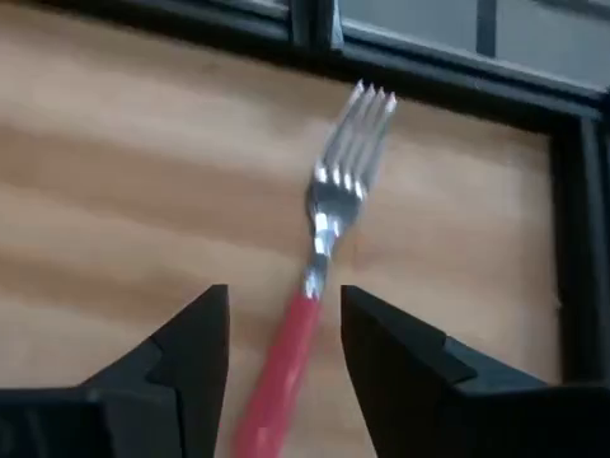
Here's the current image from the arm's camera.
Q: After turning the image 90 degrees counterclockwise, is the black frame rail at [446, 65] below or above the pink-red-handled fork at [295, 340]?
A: above
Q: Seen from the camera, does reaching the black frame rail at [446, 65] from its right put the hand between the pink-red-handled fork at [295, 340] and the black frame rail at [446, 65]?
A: no
